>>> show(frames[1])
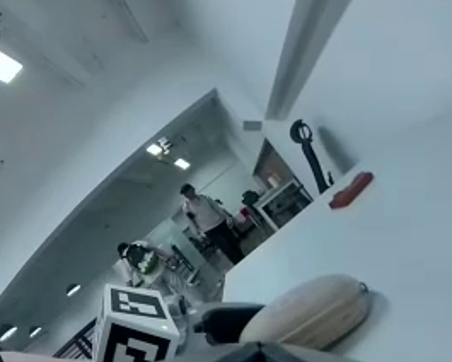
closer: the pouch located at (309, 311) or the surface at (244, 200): the pouch located at (309, 311)
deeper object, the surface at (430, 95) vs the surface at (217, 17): the surface at (217, 17)
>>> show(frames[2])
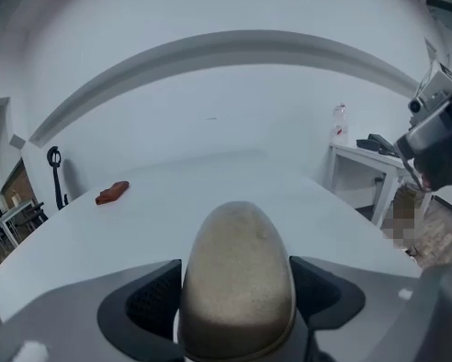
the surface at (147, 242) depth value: 0.19m
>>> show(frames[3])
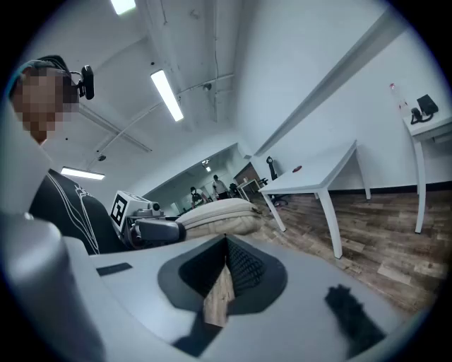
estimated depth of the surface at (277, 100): 1.35m
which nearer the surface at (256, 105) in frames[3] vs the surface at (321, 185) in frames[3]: the surface at (321, 185) in frames[3]
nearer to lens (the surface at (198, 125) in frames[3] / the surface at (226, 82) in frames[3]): the surface at (226, 82) in frames[3]
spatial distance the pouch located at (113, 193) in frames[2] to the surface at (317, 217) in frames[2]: 0.56m
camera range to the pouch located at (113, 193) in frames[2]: 0.40m
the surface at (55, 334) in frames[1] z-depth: 4.34m
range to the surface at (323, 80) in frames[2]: 0.73m
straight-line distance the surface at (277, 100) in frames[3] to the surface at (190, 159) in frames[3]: 2.56m
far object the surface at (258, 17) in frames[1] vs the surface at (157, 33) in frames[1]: the surface at (157, 33) in frames[1]
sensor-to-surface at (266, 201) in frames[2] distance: 0.25m
